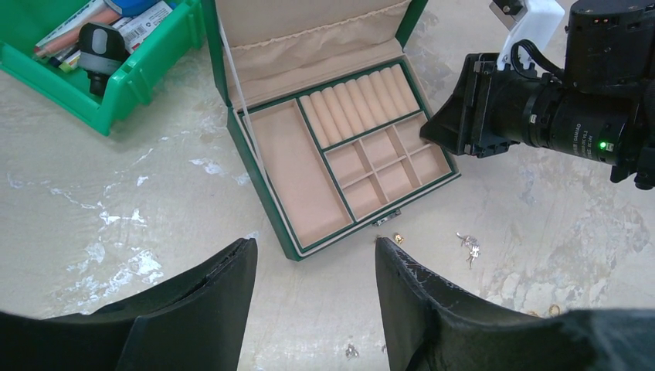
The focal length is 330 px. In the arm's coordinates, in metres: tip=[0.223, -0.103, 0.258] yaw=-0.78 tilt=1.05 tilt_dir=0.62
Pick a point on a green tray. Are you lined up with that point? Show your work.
Green tray: at (30, 17)
Going straight down, the gripper lands at: (259, 250)
Gap right in the picture ≈ -0.225 m
Gap up in the picture ≈ 0.211 m
Picture right, in the arm's axes = (cos(yaw), sin(yaw)) = (cos(-0.78), sin(-0.78)) = (0.711, -0.703)
Picture up, in the arm's axes = (-sin(yaw), cos(yaw)) = (0.703, 0.711)
Move = gap right * picture right + gap up * picture up = -0.225 * (0.711, -0.703) + 0.211 * (0.703, 0.711) = (-0.012, 0.308) m
Goal = tip + move = (0.223, -0.103) + (-0.012, 0.308) = (0.211, 0.205) m
Distance to move = sqrt((-0.012)^2 + 0.308^2) = 0.308 m
Lined up (within 0.02 m)? 0.308 >= 0.02, so no
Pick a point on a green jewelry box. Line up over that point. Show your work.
Green jewelry box: at (319, 86)
Going straight down, the gripper lands at: (259, 250)
Gap right in the picture ≈ 0.050 m
Gap up in the picture ≈ 0.179 m
Picture right, in the arm's axes = (cos(yaw), sin(yaw)) = (cos(-0.78), sin(-0.78)) = (0.711, -0.703)
Picture up, in the arm's axes = (-sin(yaw), cos(yaw)) = (0.703, 0.711)
Move = gap right * picture right + gap up * picture up = 0.050 * (0.711, -0.703) + 0.179 * (0.703, 0.711) = (0.161, 0.092) m
Goal = tip + move = (0.223, -0.103) + (0.161, 0.092) = (0.384, -0.011) m
Distance to move = sqrt(0.161^2 + 0.092^2) = 0.185 m
Lined up before the move (within 0.02 m)? 0.185 >= 0.02, so no
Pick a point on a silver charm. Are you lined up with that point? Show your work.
Silver charm: at (470, 241)
Going straight down, the gripper lands at: (259, 250)
Gap right in the picture ≈ 0.294 m
Gap up in the picture ≈ 0.016 m
Picture right, in the arm's axes = (cos(yaw), sin(yaw)) = (cos(-0.78), sin(-0.78)) = (0.711, -0.703)
Picture up, in the arm's axes = (-sin(yaw), cos(yaw)) = (0.703, 0.711)
Move = gap right * picture right + gap up * picture up = 0.294 * (0.711, -0.703) + 0.016 * (0.703, 0.711) = (0.220, -0.195) m
Goal = tip + move = (0.223, -0.103) + (0.220, -0.195) = (0.443, -0.298) m
Distance to move = sqrt(0.220^2 + (-0.195)^2) = 0.294 m
Lined up (within 0.02 m)? 0.294 >= 0.02, so no
